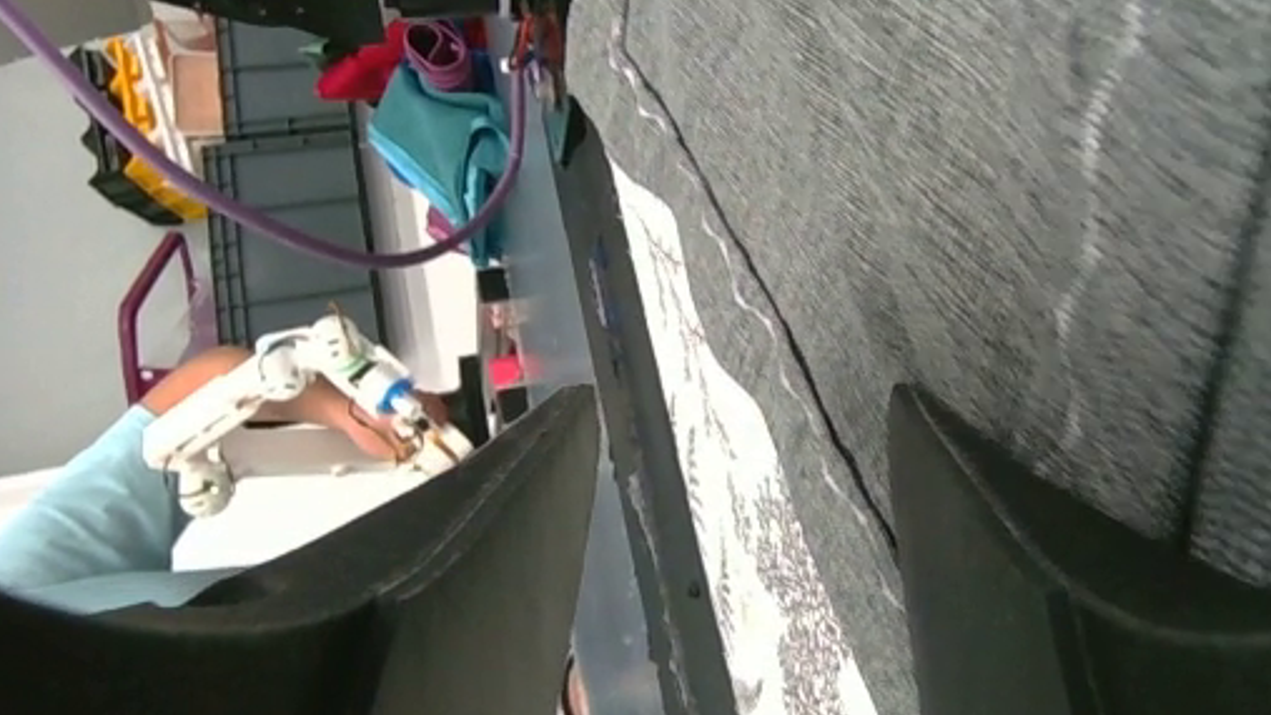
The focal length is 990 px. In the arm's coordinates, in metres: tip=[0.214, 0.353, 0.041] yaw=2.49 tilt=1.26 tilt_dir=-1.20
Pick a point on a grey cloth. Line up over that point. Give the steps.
Grey cloth: pixel (1081, 23)
Going straight down, the gripper lands at: (870, 384)
Error right in the picture ≈ 0.046 m
Error up in the picture ≈ 0.060 m
Picture right, in the arm's axes = (cos(yaw), sin(yaw)) = (cos(2.49), sin(2.49)) = (-0.795, 0.606)
Picture up, in the arm's axes = (-sin(yaw), cos(yaw)) = (-0.606, -0.795)
Move = error right × picture right + error up × picture up = 0.046 × (-0.795, 0.606) + 0.060 × (-0.606, -0.795) = (-0.073, -0.020) m
Target = tip + move = (0.214, 0.353) + (-0.073, -0.020) = (0.141, 0.333) m
Length of the move = √((-0.073)² + (-0.020)²) = 0.076 m
Lined up to begin with (within 0.02 m)? 0.076 ≥ 0.02, so no
